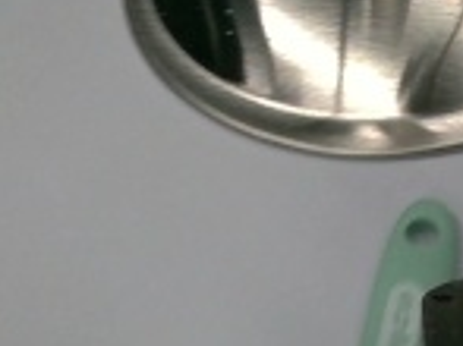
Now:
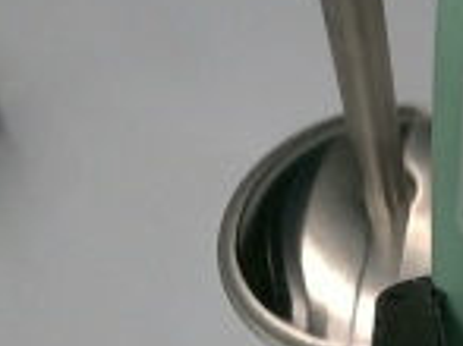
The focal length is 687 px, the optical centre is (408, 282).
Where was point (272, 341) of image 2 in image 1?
[215, 113]
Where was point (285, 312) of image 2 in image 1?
[232, 69]
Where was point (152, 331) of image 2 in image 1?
[24, 109]
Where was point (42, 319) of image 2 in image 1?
out of view
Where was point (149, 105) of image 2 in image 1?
out of view
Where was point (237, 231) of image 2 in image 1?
out of view
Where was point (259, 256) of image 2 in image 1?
out of view
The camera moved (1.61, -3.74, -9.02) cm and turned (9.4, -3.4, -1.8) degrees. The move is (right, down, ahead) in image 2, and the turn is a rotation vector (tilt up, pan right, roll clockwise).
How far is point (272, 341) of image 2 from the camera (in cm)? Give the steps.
Match in image 1: (215, 113)
Lens distortion: small
With the camera's turn undone = (215, 113) rotated by (-9.4, 3.4, 1.8) degrees = (266, 225)
Shift in y = 225 - 341 = -116 px
Pixels from centre = 225 - 282 = -57 px
Depth = (focal length × move down - pixels from centre × move ahead) / shift = (687 × (-3.74) - (-57) × (-9.02)) / (-116) = (-2569.38 - 514.14) / (-116) = -3083.52 / (-116) = 26.6 cm
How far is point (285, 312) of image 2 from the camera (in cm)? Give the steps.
Match in image 1: (232, 69)
Lens distortion: small
With the camera's turn undone = (232, 69) rotated by (-9.4, 3.4, 1.8) degrees = (285, 185)
Shift in y = 185 - 312 = -127 px
Pixels from centre = 185 - 282 = -97 px
Depth = (focal length × move down - pixels from centre × move ahead) / shift = (687 × (-3.74) - (-97) × (-9.02)) / (-127) = (-2569.38 - 874.94) / (-127) = -3444.32 / (-127) = 27.1 cm
